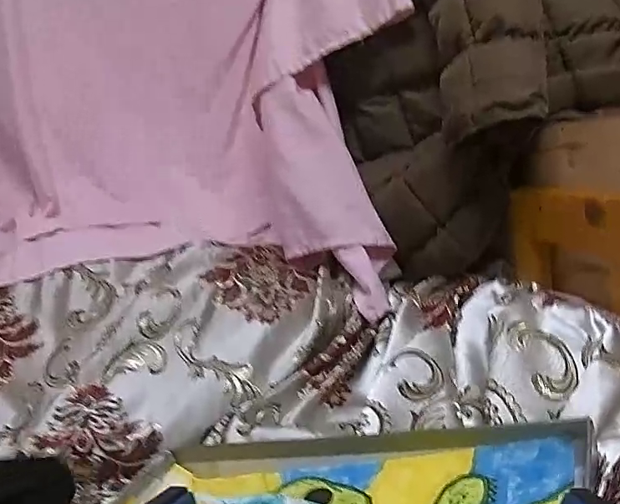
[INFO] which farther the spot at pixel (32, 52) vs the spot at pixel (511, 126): spot at pixel (32, 52)
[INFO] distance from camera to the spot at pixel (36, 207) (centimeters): 97.6
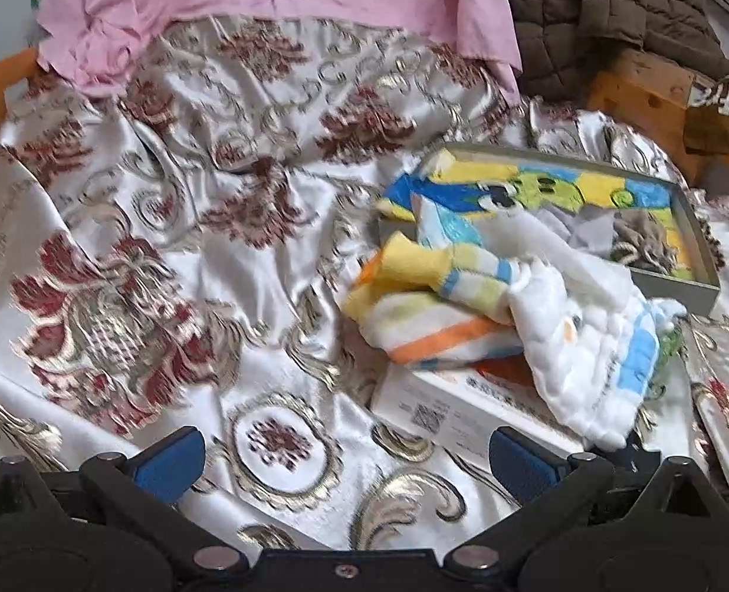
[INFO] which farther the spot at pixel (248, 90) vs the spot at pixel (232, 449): spot at pixel (248, 90)
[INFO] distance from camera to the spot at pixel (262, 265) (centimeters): 35.3
